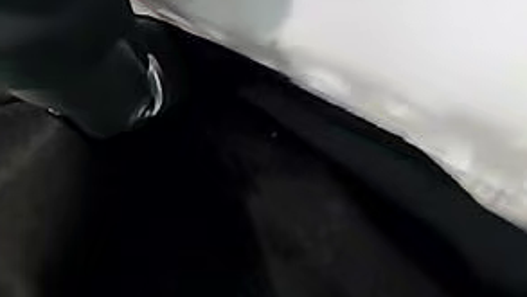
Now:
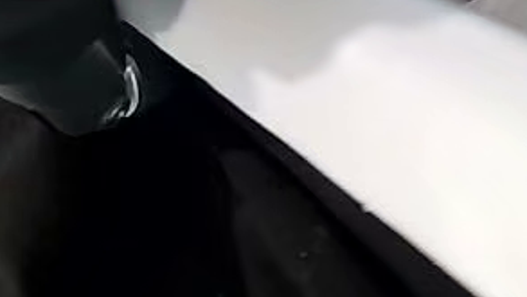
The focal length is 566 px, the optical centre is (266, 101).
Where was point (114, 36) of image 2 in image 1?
on the gripper
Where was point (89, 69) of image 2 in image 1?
on the gripper
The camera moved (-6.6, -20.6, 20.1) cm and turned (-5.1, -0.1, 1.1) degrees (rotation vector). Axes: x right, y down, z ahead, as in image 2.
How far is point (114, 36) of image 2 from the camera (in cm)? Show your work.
In image 1: it moves with the camera, so can't triangulate
Depth ≈ 8.2 cm
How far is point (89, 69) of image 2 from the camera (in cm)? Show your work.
In image 1: it moves with the camera, so can't triangulate
Depth ≈ 8.1 cm
